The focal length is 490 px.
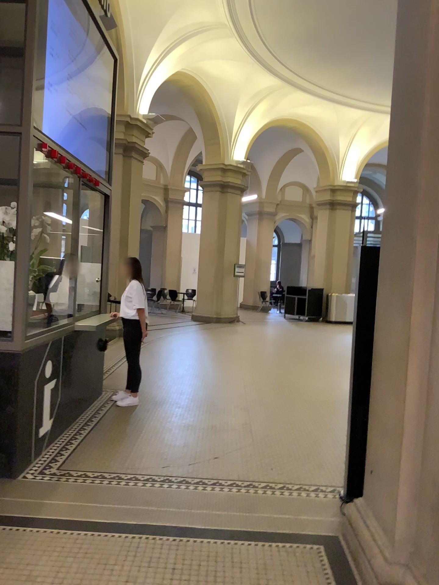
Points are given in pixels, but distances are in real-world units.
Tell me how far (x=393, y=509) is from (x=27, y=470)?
2550 mm

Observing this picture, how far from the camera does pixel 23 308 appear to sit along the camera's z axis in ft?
11.5

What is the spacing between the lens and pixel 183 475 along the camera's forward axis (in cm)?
368

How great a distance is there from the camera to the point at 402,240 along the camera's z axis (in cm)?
237

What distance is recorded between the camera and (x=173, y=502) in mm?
3248

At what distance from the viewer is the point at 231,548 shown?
275cm

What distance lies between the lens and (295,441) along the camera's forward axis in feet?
14.8

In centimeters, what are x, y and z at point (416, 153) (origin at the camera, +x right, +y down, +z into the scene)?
(93, -66, 232)

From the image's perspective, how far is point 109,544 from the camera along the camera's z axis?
2.74m

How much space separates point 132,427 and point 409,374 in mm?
3046

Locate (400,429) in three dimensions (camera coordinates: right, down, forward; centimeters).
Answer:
(88, 68, 237)

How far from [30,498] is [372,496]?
7.10ft

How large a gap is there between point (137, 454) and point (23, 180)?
7.63ft

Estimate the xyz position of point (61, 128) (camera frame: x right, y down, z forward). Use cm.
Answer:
(-133, -136, 407)

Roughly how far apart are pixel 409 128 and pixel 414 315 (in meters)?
0.91

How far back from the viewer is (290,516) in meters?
3.17

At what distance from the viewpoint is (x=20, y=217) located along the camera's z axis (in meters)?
3.47

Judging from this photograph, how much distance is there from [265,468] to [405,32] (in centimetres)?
316
